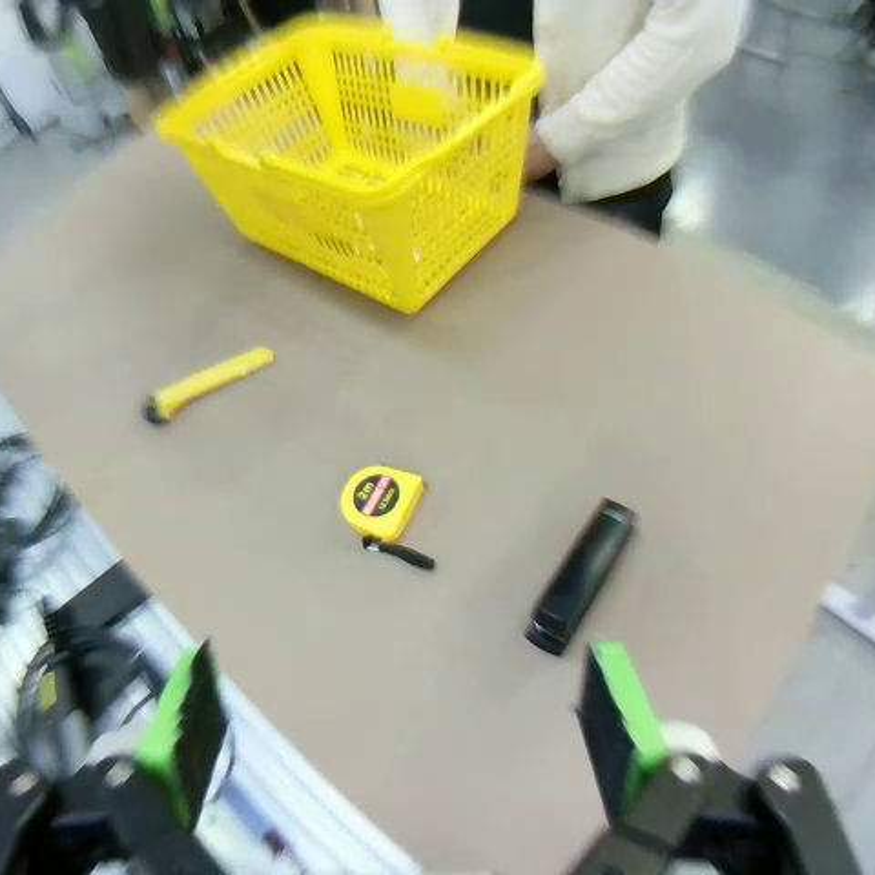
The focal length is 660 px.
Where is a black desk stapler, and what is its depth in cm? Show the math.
Position in the image: (580, 576)
Edge pixels: (538, 648), (623, 505)
Apparent size = √((623 - 538)² + (648 - 505)²) = 166 px
Actual size ≈ 12.1 cm
Depth = focal length · actual size / apparent size = 660 · 12.1 / 166 = 48.1 cm
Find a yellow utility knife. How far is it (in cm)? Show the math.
Position in the image: (208, 383)
Edge pixels: (144, 416), (265, 348)
Apparent size = √((265 - 144)² + (416 - 348)²) = 139 px
Actual size ≈ 14.2 cm
Depth = focal length · actual size / apparent size = 660 · 14.2 / 139 = 67.4 cm
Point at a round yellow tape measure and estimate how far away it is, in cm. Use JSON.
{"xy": [380, 502], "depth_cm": 53.0}
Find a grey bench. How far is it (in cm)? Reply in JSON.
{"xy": [686, 403], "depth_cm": 54.1}
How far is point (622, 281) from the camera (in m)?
0.622
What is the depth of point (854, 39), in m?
2.428
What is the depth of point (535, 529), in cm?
51.4
